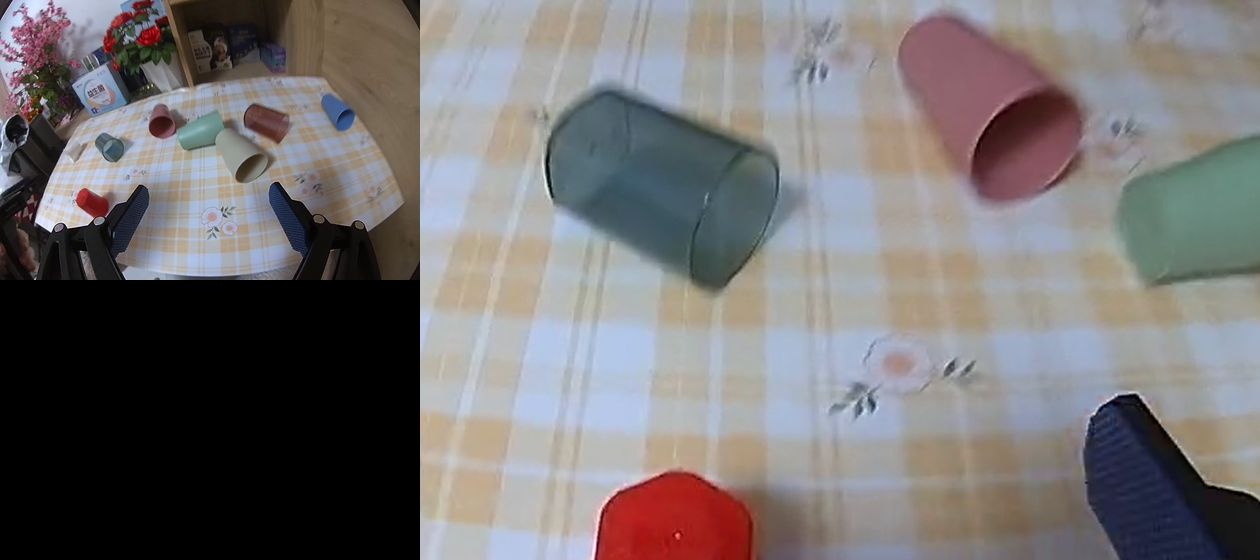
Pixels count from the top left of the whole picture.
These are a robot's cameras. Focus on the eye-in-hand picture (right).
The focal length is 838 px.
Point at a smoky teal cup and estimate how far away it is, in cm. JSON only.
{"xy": [662, 189], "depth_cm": 35.2}
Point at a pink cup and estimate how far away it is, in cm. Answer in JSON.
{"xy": [988, 108], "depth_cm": 39.4}
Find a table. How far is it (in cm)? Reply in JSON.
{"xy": [533, 351], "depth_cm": 35.6}
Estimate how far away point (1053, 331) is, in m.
0.372
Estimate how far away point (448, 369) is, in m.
0.345
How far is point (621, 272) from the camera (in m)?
0.392
